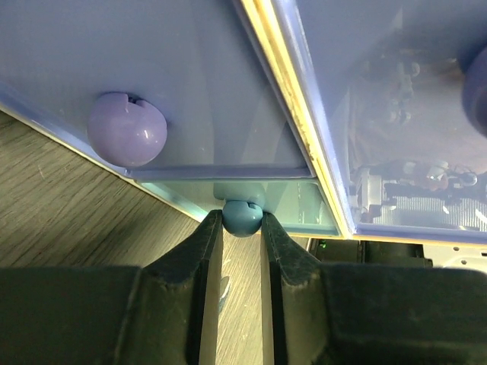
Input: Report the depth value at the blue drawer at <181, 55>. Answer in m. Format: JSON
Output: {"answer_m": 0.058}
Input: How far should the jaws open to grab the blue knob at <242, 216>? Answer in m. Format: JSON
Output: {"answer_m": 0.017}
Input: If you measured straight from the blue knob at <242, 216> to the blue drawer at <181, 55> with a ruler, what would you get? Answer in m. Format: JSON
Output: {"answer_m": 0.081}
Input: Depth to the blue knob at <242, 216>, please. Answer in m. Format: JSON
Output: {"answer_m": 0.128}
